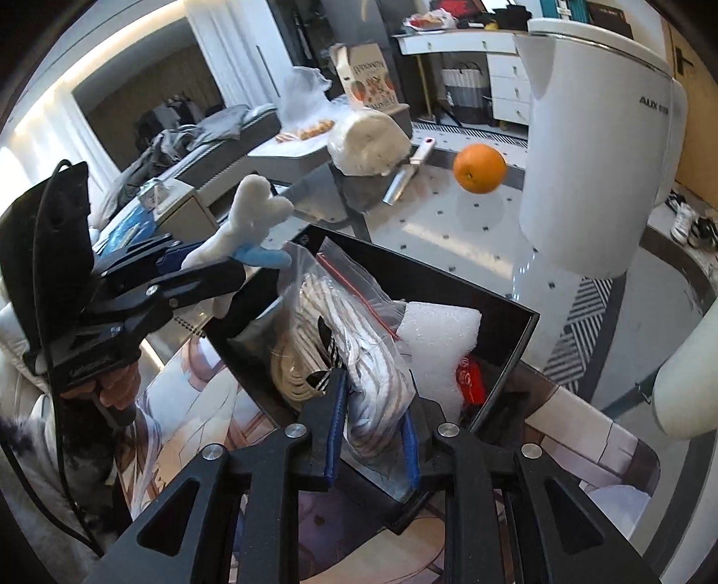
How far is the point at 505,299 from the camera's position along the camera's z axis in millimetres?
124

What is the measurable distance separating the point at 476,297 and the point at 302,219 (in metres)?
0.296

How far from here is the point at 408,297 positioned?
0.176 metres

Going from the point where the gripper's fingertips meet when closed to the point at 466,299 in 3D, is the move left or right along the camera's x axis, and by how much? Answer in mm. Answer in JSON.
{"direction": "right", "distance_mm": 49}

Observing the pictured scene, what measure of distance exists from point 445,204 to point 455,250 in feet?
0.274

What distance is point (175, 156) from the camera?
1277 mm

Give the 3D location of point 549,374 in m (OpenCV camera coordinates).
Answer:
(0.128, 0.046, 0.167)

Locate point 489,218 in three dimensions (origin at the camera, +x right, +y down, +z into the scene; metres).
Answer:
(0.131, -0.104, 0.277)

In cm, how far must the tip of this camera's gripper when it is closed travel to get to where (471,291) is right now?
6.9

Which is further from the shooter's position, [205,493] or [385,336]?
[385,336]

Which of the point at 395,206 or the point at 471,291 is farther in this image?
the point at 395,206

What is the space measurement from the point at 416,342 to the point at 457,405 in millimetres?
36

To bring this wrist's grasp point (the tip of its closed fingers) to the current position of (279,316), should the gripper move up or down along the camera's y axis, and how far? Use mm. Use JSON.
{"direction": "up", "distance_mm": 34}

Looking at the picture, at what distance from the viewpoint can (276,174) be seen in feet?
3.390

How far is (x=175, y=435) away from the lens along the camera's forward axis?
202 millimetres

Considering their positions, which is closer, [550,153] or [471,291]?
[471,291]

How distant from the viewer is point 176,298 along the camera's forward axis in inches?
4.31

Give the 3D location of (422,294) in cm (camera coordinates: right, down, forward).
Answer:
(3.0, -1.0, 16.4)

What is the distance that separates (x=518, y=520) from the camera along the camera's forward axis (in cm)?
5.0

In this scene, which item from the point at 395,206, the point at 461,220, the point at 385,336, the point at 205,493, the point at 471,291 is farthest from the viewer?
the point at 395,206

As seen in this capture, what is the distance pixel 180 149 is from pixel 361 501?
209.2 cm

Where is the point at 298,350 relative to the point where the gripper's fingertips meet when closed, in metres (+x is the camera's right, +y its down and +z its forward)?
(-0.039, -0.016, 0.009)

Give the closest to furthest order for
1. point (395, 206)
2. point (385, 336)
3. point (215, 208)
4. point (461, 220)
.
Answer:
point (385, 336) < point (461, 220) < point (395, 206) < point (215, 208)

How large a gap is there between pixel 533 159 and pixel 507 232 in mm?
87

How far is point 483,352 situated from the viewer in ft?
0.543

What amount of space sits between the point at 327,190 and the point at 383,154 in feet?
0.338

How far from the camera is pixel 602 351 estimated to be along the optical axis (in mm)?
161
